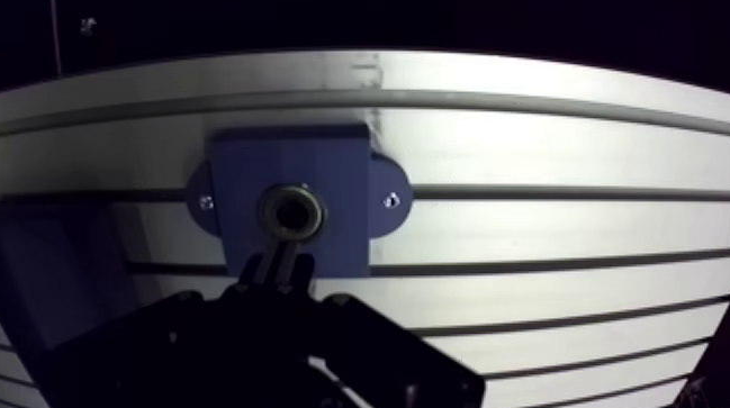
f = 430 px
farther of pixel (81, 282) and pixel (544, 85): pixel (81, 282)
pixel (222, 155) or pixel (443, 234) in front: pixel (222, 155)
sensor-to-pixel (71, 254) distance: 23.3 centimetres
